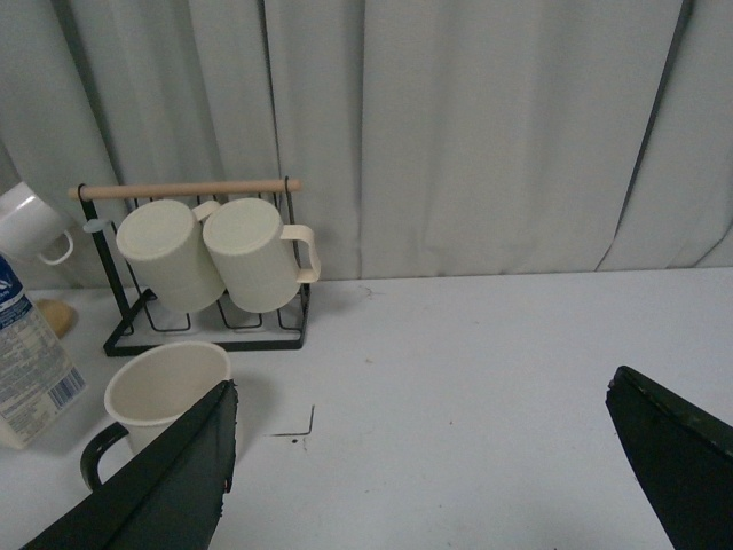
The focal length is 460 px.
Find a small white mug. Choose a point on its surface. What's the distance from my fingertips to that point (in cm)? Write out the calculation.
Where the fingertips would meet: at (402, 383), depth ≈ 10.0 cm
Small white mug: at (247, 237), depth ≈ 42.5 cm
Forward = object depth - fingertip depth = 42.5 - 10.0 = 32.5 cm
Right of the fingertips ≈ -11.9 cm
Down from the fingertips ≈ -6.2 cm
Distance = √(forward² + right² + down²) = √(32.5² + (-11.9)² + (-6.2)²) = 35.2 cm
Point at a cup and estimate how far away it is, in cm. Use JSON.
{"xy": [31, 224], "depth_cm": 48.6}
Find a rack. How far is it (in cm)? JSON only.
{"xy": [258, 335], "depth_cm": 54.0}
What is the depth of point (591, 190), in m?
0.565
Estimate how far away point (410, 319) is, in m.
0.570
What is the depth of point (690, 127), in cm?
51.4
